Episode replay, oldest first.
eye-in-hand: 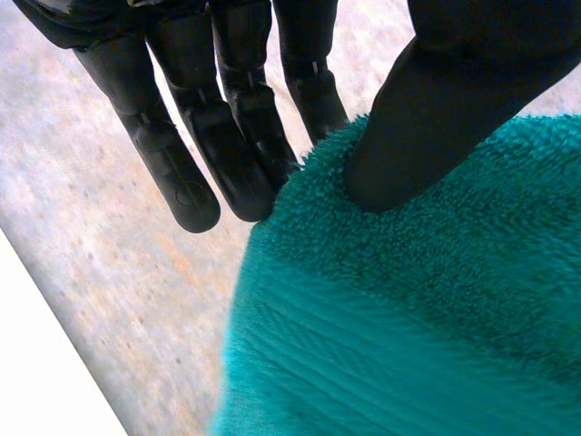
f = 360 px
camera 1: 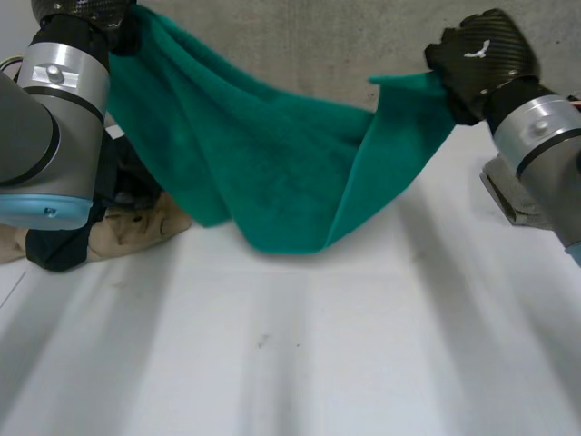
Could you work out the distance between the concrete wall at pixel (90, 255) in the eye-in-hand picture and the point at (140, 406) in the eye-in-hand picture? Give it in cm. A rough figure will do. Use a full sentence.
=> A string stretched from the concrete wall at pixel (90, 255) in the eye-in-hand picture to the point at (140, 406) in the eye-in-hand picture would measure 27 cm.
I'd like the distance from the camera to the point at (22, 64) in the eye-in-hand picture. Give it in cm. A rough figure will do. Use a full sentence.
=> The camera sees the point at (22, 64) in the eye-in-hand picture at a depth of 72 cm.
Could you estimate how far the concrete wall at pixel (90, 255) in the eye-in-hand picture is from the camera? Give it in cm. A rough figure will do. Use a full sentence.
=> Seen from the camera, the concrete wall at pixel (90, 255) in the eye-in-hand picture lies at a depth of 62 cm.
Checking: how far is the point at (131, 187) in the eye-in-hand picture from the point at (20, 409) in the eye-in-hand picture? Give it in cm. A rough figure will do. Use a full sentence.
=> The distance from the point at (131, 187) in the eye-in-hand picture to the point at (20, 409) in the eye-in-hand picture is 38 cm.
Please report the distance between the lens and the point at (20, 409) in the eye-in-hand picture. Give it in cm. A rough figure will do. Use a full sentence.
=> The distance from the camera to the point at (20, 409) in the eye-in-hand picture is 52 cm.
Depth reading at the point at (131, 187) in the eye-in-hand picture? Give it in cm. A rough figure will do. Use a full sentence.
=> The point at (131, 187) in the eye-in-hand picture is at a depth of 65 cm.
